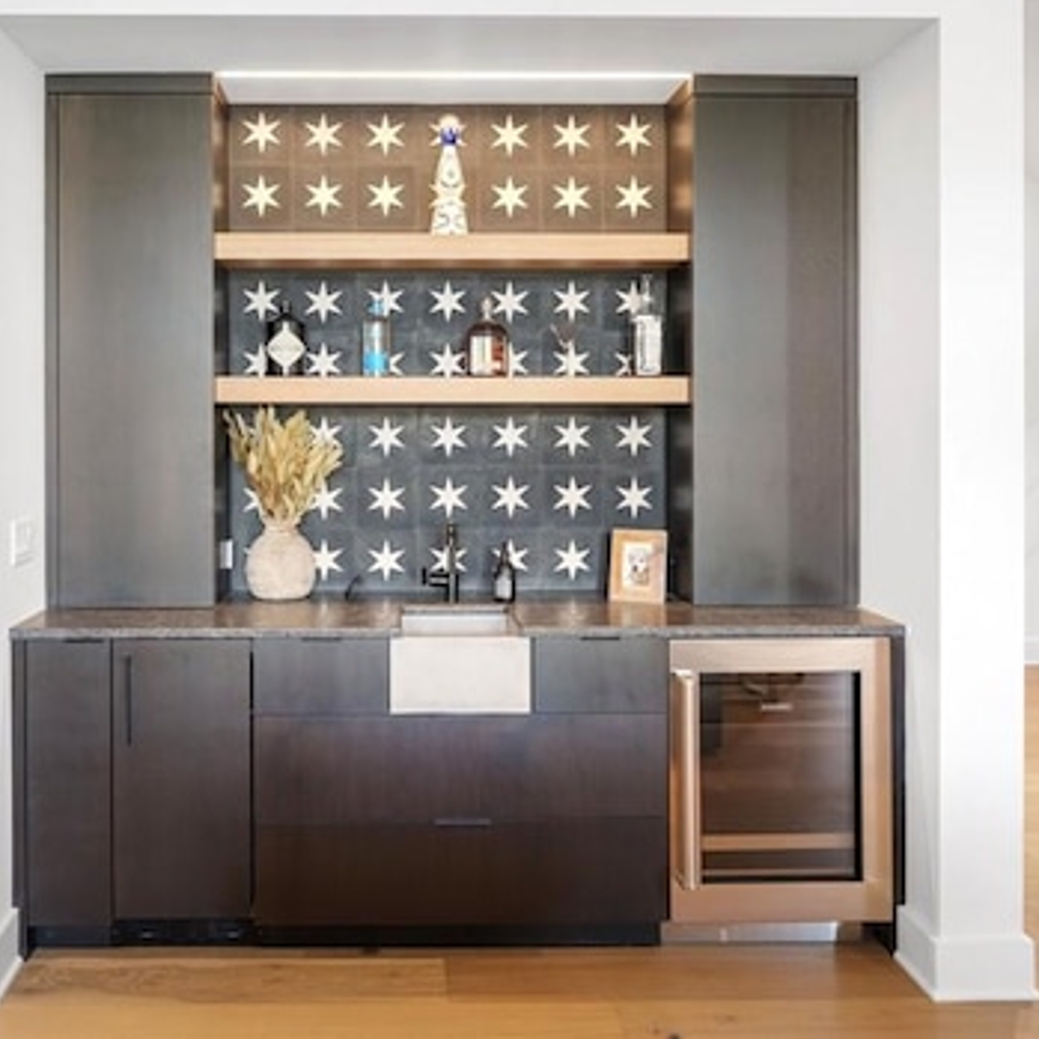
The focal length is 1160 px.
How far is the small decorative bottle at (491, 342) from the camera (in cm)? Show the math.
Edge pixels: (490, 297), (490, 377)
Actual size ≈ 25.0 cm
Size in the image = 377 - 297 = 80 px
Depth = focal length × actual size / size in the image = 1160 × 25.0 / 80 = 362.5 cm
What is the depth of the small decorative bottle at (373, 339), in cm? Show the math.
Edge pixels: (376, 294), (376, 377)
Actual size ≈ 26.3 cm
Size in the image = 377 - 294 = 83 px
Depth = focal length × actual size / size in the image = 1160 × 26.3 / 83 = 367.6 cm
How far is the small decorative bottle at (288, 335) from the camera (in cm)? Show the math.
Edge pixels: (282, 303), (282, 376)
Actual size ≈ 22.8 cm
Size in the image = 376 - 303 = 73 px
Depth = focal length × actual size / size in the image = 1160 × 22.8 / 73 = 362.3 cm
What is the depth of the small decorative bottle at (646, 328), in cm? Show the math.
Edge pixels: (647, 289), (647, 377)
Actual size ≈ 26.9 cm
Size in the image = 377 - 289 = 88 px
Depth = focal length × actual size / size in the image = 1160 × 26.9 / 88 = 354.6 cm
